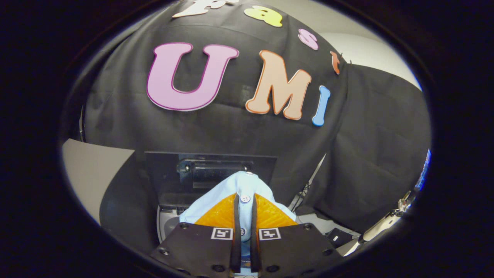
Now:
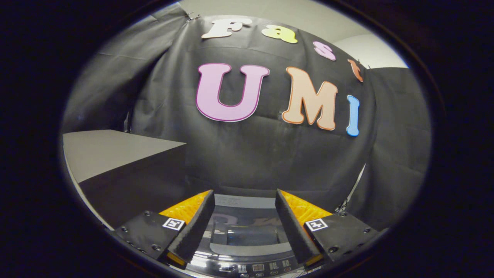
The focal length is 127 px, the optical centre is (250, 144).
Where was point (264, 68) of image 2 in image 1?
[232, 49]
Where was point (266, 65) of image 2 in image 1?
[237, 46]
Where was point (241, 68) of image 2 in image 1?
[205, 48]
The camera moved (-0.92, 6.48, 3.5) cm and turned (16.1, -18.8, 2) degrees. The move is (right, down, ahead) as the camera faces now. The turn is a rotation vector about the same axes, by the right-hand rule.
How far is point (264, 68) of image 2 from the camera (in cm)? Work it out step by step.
Same point in image 1: (232, 49)
Lens distortion: too large to triangulate
Estimated depth ≈ 45.0 cm
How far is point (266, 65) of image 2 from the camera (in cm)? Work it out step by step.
Same point in image 1: (237, 46)
Lens distortion: too large to triangulate
Estimated depth ≈ 45.4 cm
